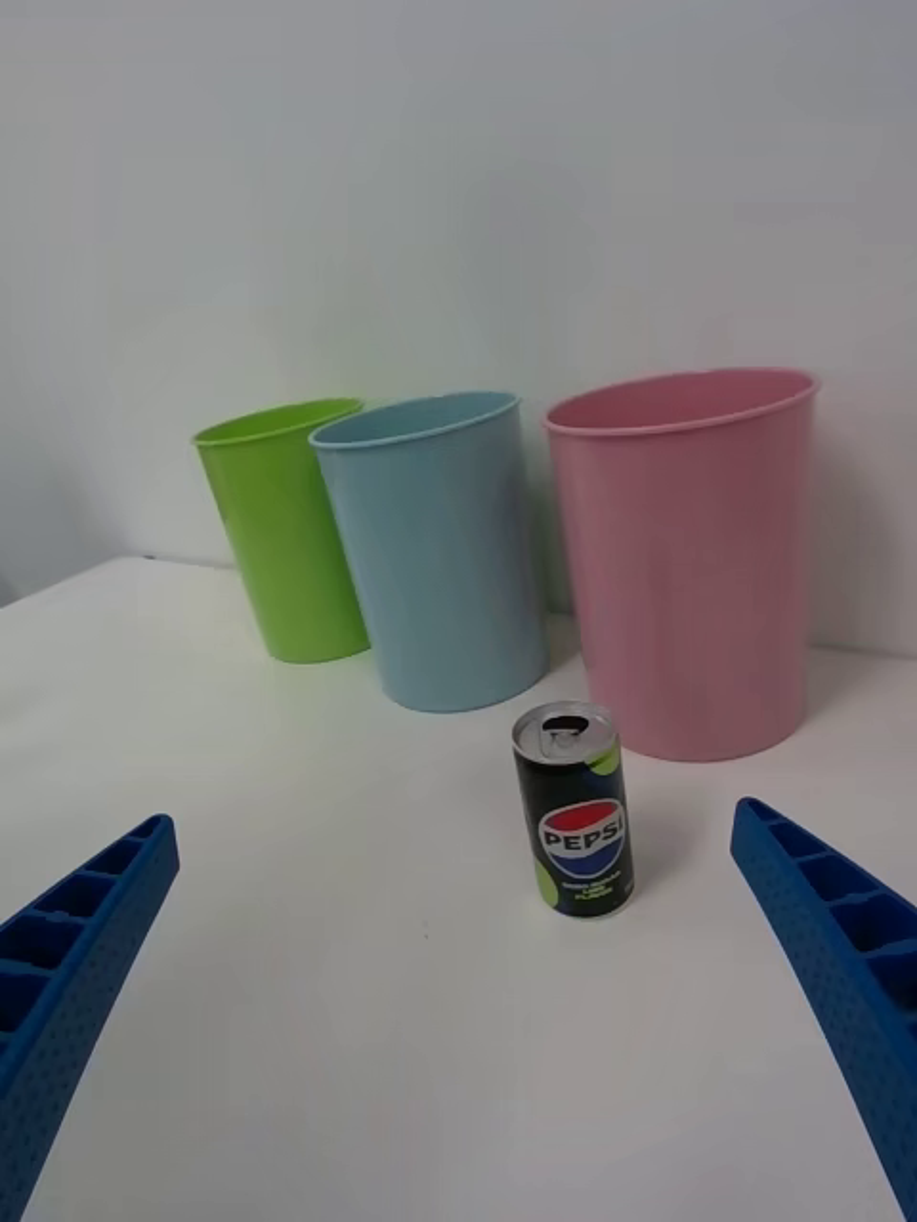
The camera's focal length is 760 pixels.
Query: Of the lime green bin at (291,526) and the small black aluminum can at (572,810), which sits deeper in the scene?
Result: The lime green bin
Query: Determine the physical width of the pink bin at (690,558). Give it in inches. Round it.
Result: Around 6 in
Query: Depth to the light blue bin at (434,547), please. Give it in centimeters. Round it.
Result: Around 54 cm
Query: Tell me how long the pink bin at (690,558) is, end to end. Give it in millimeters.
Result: Around 265 mm
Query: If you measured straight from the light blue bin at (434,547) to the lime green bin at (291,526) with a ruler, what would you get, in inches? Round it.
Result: Around 7 in
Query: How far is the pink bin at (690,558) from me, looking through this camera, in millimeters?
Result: Around 426 mm
